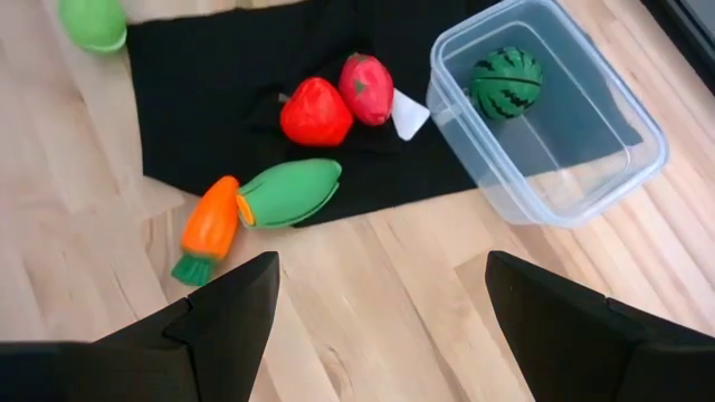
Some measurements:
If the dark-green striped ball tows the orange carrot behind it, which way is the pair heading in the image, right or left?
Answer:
right
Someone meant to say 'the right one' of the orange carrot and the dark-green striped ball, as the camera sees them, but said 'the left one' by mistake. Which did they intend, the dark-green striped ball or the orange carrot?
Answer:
the dark-green striped ball
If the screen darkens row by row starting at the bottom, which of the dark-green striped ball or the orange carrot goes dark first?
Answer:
the orange carrot
